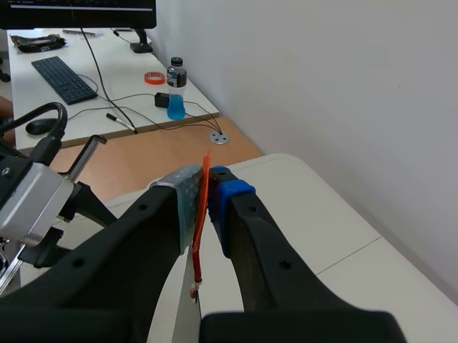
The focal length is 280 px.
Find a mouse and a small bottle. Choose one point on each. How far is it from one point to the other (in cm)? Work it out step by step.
Mouse: pixel (40, 126), depth ≈ 87.7 cm
Small bottle: pixel (177, 74), depth ≈ 93.3 cm
Offset across the image ≈ 46.1 cm
Depth offset = 93.3 − 87.7 = 5.6 cm
Distance = √(offset across the image² + depth offset²) = √(46.1² + 5.6²) = 46.4 cm
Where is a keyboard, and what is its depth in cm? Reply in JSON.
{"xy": [58, 74], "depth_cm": 114.1}
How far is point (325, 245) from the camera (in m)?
0.477
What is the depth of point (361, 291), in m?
0.423
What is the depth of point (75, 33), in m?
1.511
